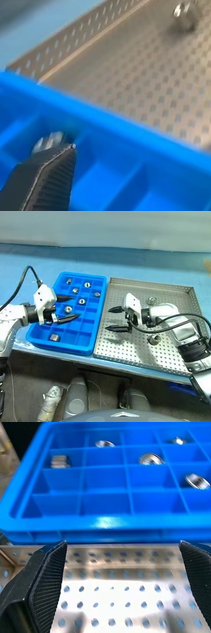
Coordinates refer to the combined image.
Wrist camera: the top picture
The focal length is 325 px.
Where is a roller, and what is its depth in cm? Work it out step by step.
Location: (185, 15)
Edges: (182, 2), (191, 31)
Apparent span = √((191 − 182)² + (31 − 2)²) = 30 px
Physical span ≈ 3.8 cm
Distance = focal length × physical span / apparent span = 325 × 3.8 / 30 = 41.2 cm
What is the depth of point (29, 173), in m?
0.08
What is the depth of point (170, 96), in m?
0.34
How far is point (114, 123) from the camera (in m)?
0.23
